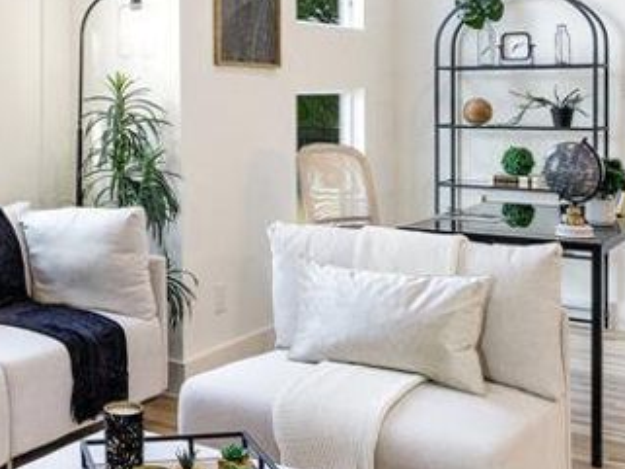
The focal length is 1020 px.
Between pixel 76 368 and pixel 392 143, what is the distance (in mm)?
3528

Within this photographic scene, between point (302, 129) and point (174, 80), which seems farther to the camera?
point (302, 129)

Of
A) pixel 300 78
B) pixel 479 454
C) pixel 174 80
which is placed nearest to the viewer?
pixel 479 454

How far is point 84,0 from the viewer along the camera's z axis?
14.8ft

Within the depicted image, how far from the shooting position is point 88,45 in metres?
4.51

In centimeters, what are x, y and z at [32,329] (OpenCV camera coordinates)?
(-96, 33, 346)

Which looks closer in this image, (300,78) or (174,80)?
(174,80)

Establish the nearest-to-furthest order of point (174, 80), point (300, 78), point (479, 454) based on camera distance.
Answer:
point (479, 454) < point (174, 80) < point (300, 78)

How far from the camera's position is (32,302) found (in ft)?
12.4

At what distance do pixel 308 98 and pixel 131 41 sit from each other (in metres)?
1.49

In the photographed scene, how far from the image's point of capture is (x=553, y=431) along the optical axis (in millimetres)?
3093

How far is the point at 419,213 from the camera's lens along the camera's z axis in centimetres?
664

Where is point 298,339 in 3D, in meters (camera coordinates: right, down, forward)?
(-0.06, 0.31, 3.20)

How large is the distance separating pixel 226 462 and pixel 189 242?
234 centimetres

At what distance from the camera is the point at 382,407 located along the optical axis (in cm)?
282

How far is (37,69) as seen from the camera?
14.3 ft

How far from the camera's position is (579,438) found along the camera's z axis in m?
4.19

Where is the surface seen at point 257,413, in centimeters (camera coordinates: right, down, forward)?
(-16, 48, 291)

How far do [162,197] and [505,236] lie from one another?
4.39 feet

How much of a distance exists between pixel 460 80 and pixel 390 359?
368cm

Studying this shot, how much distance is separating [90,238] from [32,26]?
115cm

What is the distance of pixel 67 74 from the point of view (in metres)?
4.51

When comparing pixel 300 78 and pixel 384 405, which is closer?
pixel 384 405
